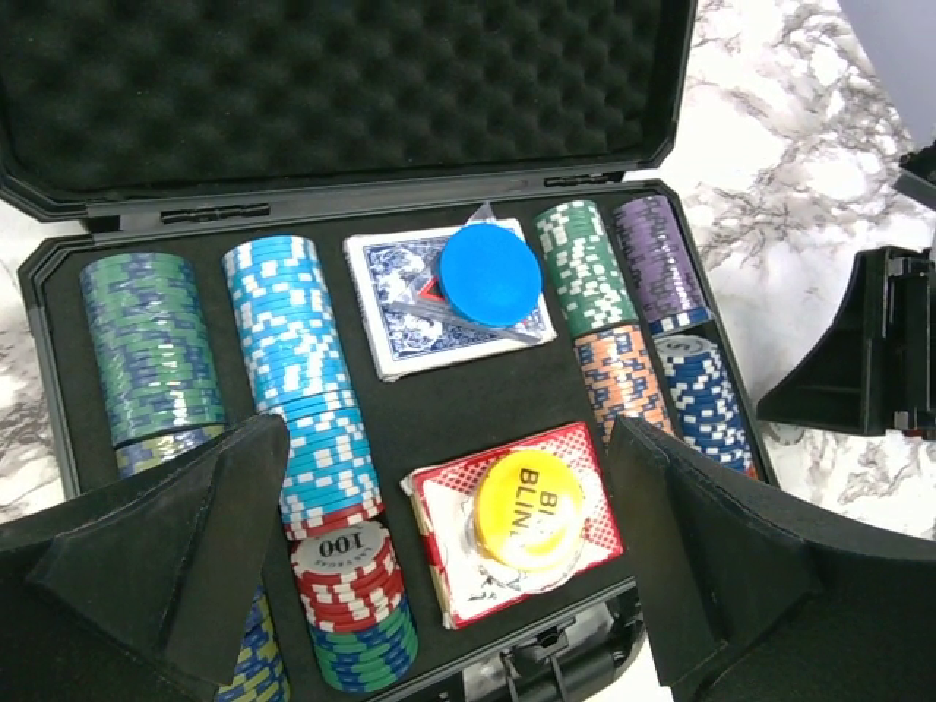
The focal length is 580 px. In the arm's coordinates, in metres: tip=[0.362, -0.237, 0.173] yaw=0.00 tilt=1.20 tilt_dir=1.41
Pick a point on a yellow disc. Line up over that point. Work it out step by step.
Yellow disc: pixel (528, 500)
Going straight down, the gripper lands at: (369, 466)
Gap right in the image ≈ 0.065 m
Gap up in the image ≈ -0.013 m
Image right, in the arm's axes = (cos(yaw), sin(yaw)) = (cos(0.00), sin(0.00)) = (1.000, 0.000)
Image up, in the arm's axes = (-sin(yaw), cos(yaw)) = (0.000, 1.000)
Move = gap right × image right + gap up × image up = 0.065 × (1.000, 0.000) + (-0.013) × (0.000, 1.000) = (0.065, -0.013) m
New position = tip + move = (0.362, -0.237) + (0.065, -0.013) = (0.427, -0.250) m
Distance to move = √(0.065² + (-0.013)²) = 0.066 m
Lined up already (within 0.02 m)? 0.066 ≥ 0.02, so no
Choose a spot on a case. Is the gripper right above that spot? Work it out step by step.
Case: pixel (199, 127)
Going straight down, the gripper lands at: (369, 466)
Gap right in the image ≈ -0.080 m
Gap up in the image ≈ 0.139 m
Image right, in the arm's axes = (cos(yaw), sin(yaw)) = (cos(0.00), sin(0.00)) = (1.000, 0.000)
Image up, in the arm's axes = (-sin(yaw), cos(yaw)) = (0.000, 1.000)
Move = gap right × image right + gap up × image up = -0.080 × (1.000, 0.000) + 0.139 × (0.000, 1.000) = (-0.080, 0.139) m
New position = tip + move = (0.362, -0.237) + (-0.080, 0.139) = (0.282, -0.098) m
Distance to move = √((-0.080)² + 0.139²) = 0.160 m
Lined up (within 0.02 m)? 0.160 ≥ 0.02, so no
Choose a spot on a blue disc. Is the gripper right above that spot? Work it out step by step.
Blue disc: pixel (489, 269)
Going straight down, the gripper lands at: (369, 466)
Gap right in the image ≈ 0.047 m
Gap up in the image ≈ 0.088 m
Image right, in the arm's axes = (cos(yaw), sin(yaw)) = (cos(0.00), sin(0.00)) = (1.000, 0.000)
Image up, in the arm's axes = (-sin(yaw), cos(yaw)) = (0.000, 1.000)
Move = gap right × image right + gap up × image up = 0.047 × (1.000, 0.000) + 0.088 × (0.000, 1.000) = (0.047, 0.088) m
New position = tip + move = (0.362, -0.237) + (0.047, 0.088) = (0.409, -0.149) m
Distance to move = √(0.047² + 0.088²) = 0.100 m
Lined up (within 0.02 m)? 0.100 ≥ 0.02, so no
